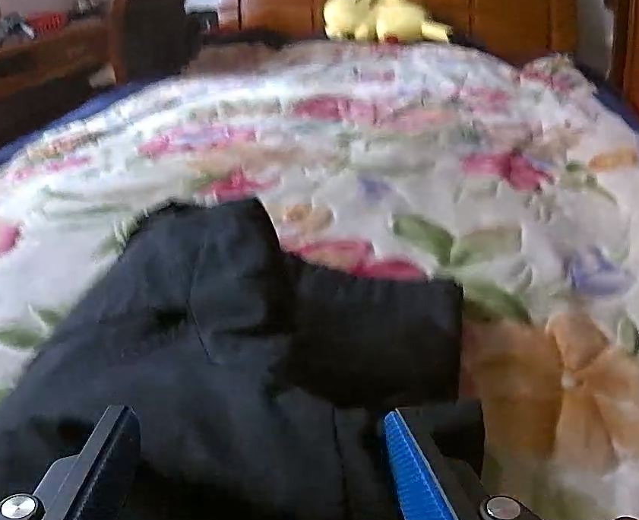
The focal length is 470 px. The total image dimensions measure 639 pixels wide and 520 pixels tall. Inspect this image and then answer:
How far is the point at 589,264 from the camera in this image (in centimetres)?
42.4

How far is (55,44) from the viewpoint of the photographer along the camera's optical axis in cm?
140.6

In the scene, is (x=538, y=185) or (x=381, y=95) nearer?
(x=538, y=185)

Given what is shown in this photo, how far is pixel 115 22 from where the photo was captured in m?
1.149

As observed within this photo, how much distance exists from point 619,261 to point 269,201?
0.399 meters

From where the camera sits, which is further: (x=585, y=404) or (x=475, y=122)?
(x=475, y=122)

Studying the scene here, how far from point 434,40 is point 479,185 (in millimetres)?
1101

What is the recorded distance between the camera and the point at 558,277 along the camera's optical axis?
0.403m

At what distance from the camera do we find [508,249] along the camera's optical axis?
441mm

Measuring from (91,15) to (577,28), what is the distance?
2.106 metres

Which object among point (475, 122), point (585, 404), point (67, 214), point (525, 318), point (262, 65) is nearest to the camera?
point (585, 404)

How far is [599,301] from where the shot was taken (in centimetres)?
37.4

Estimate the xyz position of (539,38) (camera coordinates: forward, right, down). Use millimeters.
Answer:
(1491, 846, -835)

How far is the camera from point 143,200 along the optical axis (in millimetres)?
557

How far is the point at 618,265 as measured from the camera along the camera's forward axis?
16.53 inches

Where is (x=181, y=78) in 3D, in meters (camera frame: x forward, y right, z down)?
(1.288, -0.397, -0.548)

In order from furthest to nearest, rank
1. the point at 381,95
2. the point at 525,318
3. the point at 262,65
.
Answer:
the point at 262,65 → the point at 381,95 → the point at 525,318

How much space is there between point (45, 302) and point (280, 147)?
44.0 centimetres

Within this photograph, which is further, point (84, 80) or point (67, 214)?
point (84, 80)

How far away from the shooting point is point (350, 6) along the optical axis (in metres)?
1.471

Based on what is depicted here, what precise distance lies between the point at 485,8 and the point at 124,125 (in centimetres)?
136.6

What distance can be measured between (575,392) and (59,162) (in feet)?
2.641

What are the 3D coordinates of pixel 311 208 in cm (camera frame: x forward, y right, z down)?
(51.6, -0.9, -5.6)
